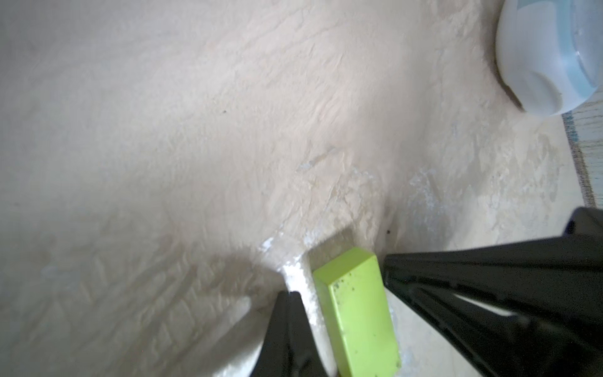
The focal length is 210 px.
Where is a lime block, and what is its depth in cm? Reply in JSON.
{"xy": [355, 313], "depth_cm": 9.5}
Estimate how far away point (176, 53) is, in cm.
7.8
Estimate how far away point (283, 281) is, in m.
0.09
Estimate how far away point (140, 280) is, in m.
0.07
